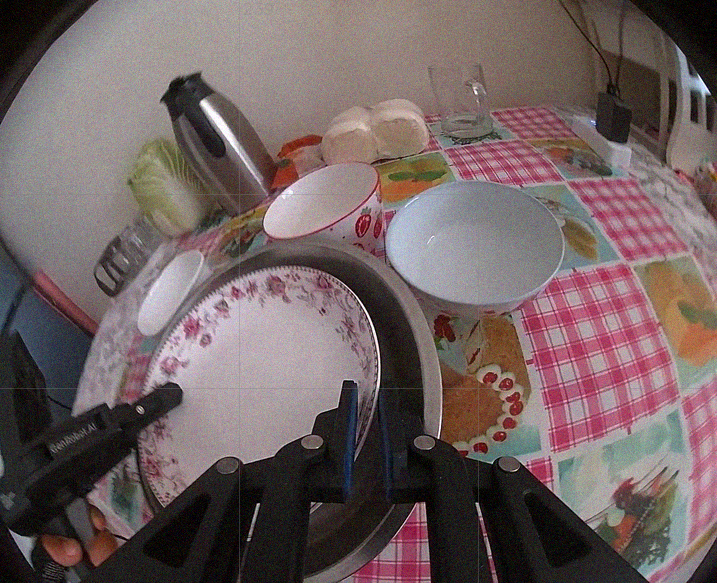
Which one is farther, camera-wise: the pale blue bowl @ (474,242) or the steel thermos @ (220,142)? The steel thermos.
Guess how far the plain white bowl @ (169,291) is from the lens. 28.5 centimetres.
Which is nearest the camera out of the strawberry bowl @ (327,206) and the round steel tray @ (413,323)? The round steel tray.
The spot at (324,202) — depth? 26.3 centimetres.
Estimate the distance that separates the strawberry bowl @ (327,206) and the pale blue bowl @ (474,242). 15.4 centimetres.
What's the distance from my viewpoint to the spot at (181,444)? 15.3 centimetres.
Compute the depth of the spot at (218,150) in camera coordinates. 29.0 centimetres.
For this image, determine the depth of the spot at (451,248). 18.7 centimetres.
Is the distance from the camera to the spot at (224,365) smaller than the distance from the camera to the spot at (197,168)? Yes.
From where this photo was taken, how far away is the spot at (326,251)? 18.1 centimetres.
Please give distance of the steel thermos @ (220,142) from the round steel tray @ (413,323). 36.1 centimetres.
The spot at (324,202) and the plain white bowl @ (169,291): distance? 22.4 centimetres.
